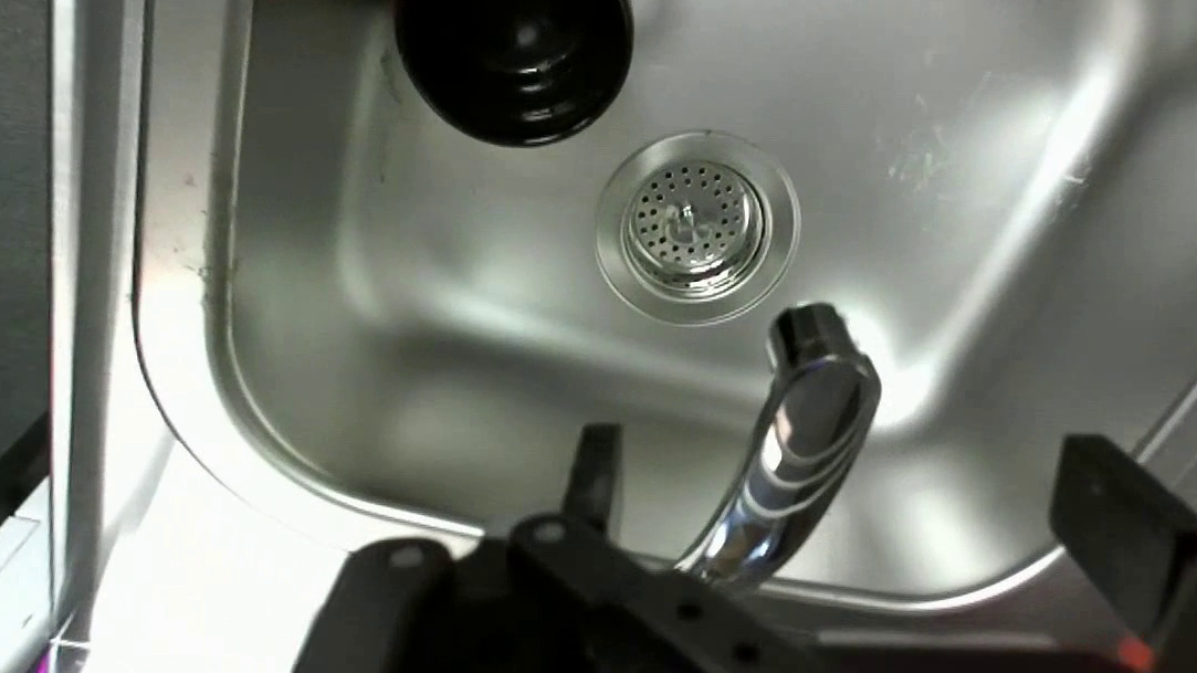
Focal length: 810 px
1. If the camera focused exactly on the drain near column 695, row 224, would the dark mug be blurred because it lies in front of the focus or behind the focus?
in front of the focus
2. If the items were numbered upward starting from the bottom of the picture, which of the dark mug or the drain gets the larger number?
the dark mug
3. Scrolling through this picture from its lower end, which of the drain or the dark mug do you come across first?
the drain
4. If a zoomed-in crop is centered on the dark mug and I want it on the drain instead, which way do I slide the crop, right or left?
right
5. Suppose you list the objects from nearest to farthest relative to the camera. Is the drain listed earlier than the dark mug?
no
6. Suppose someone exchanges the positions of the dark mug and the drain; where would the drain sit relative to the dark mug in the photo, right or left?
left
